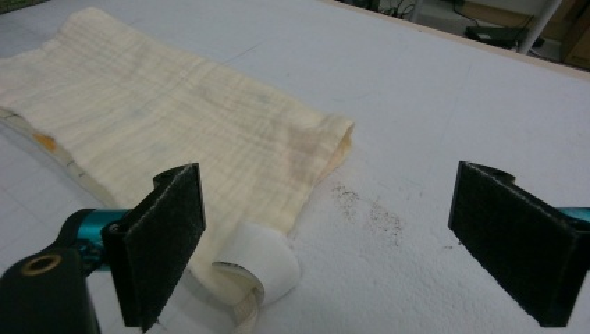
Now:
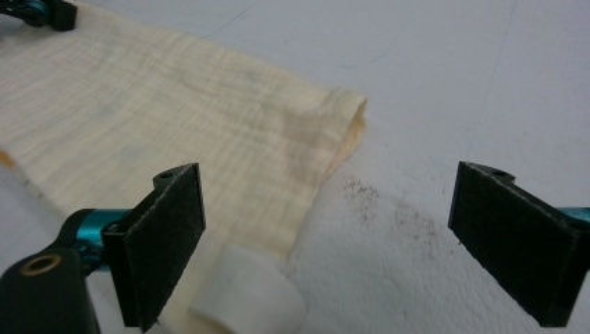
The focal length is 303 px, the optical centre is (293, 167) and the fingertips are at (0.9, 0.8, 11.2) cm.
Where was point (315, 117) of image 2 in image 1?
[314, 133]
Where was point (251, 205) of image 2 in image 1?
[260, 195]
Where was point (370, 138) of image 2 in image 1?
[354, 155]
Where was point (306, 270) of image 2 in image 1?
[301, 248]
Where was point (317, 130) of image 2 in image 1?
[315, 143]
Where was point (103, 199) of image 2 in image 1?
[138, 182]
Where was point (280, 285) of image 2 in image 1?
[283, 252]
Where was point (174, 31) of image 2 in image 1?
[198, 56]
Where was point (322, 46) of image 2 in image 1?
[319, 81]
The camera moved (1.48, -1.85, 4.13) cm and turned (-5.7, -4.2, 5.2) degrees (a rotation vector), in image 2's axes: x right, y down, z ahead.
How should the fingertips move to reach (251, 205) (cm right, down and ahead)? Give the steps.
Match in image 1: (260, 195)
Lens distortion: small
With the camera's turn undone = (260, 195) rotated by (5.7, 4.2, -5.2) degrees = (284, 167)
Shift in y = 167 − 205 = -38 px
Pixels from centre = 167 − 167 = 0 px
Depth = (focal length × move down − pixels from centre × move ahead) ÷ shift = (303 × (-1.85) − 0 × 4.13) ÷ (-38) = (-560.55 − 0) ÷ (-38) = -560.55 ÷ (-38) = 14.8 cm
Right of the camera = (x − centre x) × depth ÷ focal length = (251 − 293) × 14.8 ÷ 303 = -2.1 cm
Down from the camera = (y − centre y) × depth ÷ focal length = (205 − 167) × 14.8 ÷ 303 = 1.9 cm
From the fingertips = (right, down, depth) − fingertips = (-2.1, 1.9, 14.8) − (0.9, 0.8, 11.2) = (-3.0, 1.1, 3.6) cm
Between the fingers? no
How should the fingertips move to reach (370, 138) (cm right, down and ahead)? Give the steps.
Match in image 1: (354, 155)
Lens distortion: small
With the camera's turn undone = (354, 155) rotated by (5.7, 4.2, -5.2) degrees = (375, 117)
Shift in y = 117 − 138 = -21 px
Pixels from centre = 117 − 167 = -50 px
Depth = (focal length × move down − pixels from centre × move ahead) ÷ shift = (303 × (-1.85) − (-50) × 4.13) ÷ (-21) = (-560.55 − (-206.5)) ÷ (-21) = -354.05 ÷ (-21) = 16.9 cm
Right of the camera = (x − centre x) × depth ÷ focal length = (370 − 293) × 16.9 ÷ 303 = 4.3 cm
Down from the camera = (y − centre y) × depth ÷ focal length = (138 − 167) × 16.9 ÷ 303 = -1.6 cm
From the fingertips = (right, down, depth) − fingertips = (4.3, -1.6, 16.9) − (0.9, 0.8, 11.2) = (3.4, -2.4, 5.7) cm
Between the fingers? no
